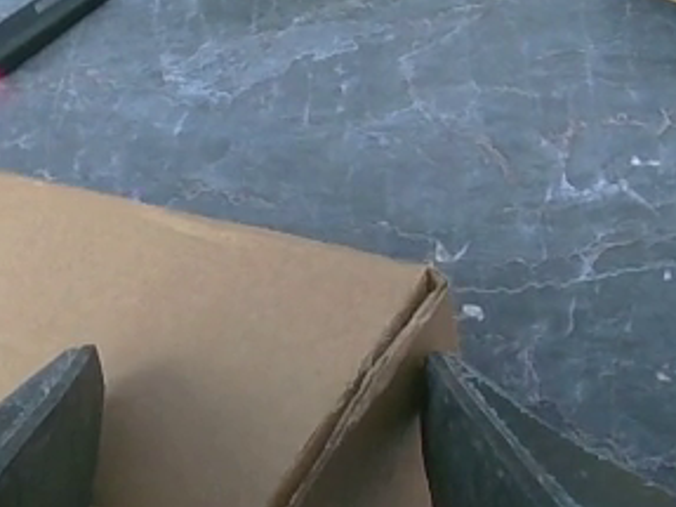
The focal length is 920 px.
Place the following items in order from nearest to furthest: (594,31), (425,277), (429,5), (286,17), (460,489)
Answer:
(460,489)
(425,277)
(594,31)
(429,5)
(286,17)

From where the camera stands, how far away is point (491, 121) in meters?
0.344

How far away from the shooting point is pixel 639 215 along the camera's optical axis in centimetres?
30.8

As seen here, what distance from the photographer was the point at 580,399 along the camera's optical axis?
0.960 feet

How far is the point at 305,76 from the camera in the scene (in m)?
0.387

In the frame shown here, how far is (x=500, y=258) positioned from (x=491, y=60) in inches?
3.22

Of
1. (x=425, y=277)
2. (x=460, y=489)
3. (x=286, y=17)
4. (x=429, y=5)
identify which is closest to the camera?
(x=460, y=489)

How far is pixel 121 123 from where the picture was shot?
0.419 meters

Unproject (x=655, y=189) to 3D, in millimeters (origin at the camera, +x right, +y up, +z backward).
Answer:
(104, 21, -310)

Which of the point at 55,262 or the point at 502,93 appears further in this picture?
the point at 502,93

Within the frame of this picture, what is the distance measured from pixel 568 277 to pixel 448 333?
16.8cm

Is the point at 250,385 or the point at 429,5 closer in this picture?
the point at 250,385

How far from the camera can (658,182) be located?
0.310m

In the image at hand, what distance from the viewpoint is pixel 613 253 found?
12.07 inches

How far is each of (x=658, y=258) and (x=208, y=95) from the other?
20.3 cm

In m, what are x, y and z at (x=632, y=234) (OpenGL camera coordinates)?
(0.095, 0.006, -0.307)

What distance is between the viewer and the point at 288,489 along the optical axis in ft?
0.416

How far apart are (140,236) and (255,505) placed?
0.213 ft

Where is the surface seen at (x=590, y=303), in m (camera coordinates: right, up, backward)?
(0.081, -0.016, -0.303)

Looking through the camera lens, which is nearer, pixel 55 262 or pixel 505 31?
pixel 55 262

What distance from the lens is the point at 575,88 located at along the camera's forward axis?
0.336 m

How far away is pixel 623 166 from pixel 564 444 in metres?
0.228

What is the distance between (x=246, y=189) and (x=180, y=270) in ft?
0.712
